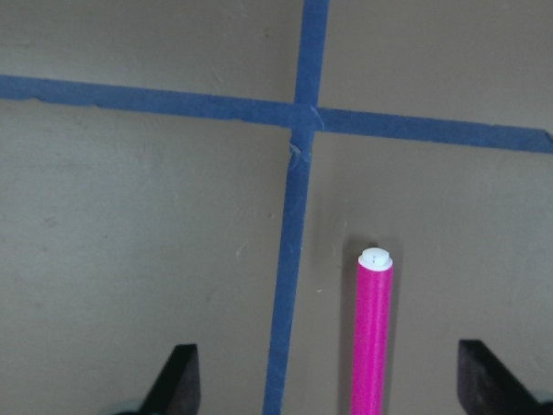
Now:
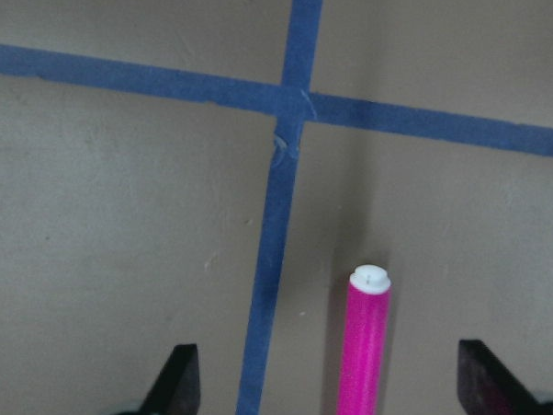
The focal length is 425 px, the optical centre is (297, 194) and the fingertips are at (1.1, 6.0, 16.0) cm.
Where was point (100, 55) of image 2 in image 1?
[146, 86]
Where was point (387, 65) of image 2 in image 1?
[380, 83]
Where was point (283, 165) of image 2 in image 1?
[298, 168]
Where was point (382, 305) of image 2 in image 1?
[386, 281]
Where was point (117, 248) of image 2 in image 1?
[163, 242]
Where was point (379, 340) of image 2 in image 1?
[385, 310]
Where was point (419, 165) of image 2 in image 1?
[411, 163]
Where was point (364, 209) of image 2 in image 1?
[367, 202]
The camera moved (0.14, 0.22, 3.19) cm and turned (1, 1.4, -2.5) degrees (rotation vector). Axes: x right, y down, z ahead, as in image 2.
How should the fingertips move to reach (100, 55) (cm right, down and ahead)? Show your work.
In image 1: (146, 86)
Lens distortion: small
Corrected for the turn = (146, 86) rotated by (-1, -1.4, 2.5) degrees = (140, 86)
Shift in x = 140 - 100 = 40 px
Pixels from centre = 140 - 297 = -157 px
Depth = (focal length * move right - pixels from centre * move ahead) / shift = (425 * 0.14 - (-157) * 3.19) / 40 = (59.5 - (-500.83)) / 40 = 560.33 / 40 = 14.0 cm
Right of the camera = (x - centre x) * depth / focal length = (100 - 297) * 14.0 / 425 = -6.5 cm
Down from the camera = (y - centre y) * depth / focal length = (55 - 194) * 14.0 / 425 = -4.6 cm
Offset = (right, down, depth) - fingertips = (-6.5, -4.6, 14.0) - (1.1, 6.0, 16.0) = (-7.6, -10.6, -2.0) cm
Would the fingertips close on that exact spot? no
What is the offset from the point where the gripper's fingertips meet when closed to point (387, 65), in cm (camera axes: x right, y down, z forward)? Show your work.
In image 1: (380, 83)
Lens distortion: small
Corrected for the turn = (380, 83) rotated by (-1, -1.4, 2.5) degrees = (373, 95)
Shift in y = 95 - 65 = 30 px
Pixels from centre = 95 - 194 = -99 px
Depth = (focal length * move down - pixels from centre * move ahead) / shift = (425 * 0.22 - (-99) * 3.19) / 30 = (93.5 - (-315.81)) / 30 = 409.31 / 30 = 13.6 cm
Right of the camera = (x - centre x) * depth / focal length = (387 - 297) * 13.6 / 425 = 2.9 cm
Down from the camera = (y - centre y) * depth / focal length = (65 - 194) * 13.6 / 425 = -4.1 cm
Offset = (right, down, depth) - fingertips = (2.9, -4.1, 13.6) - (1.1, 6.0, 16.0) = (1.8, -10.1, -2.4) cm
Would the fingertips close on that exact spot? no
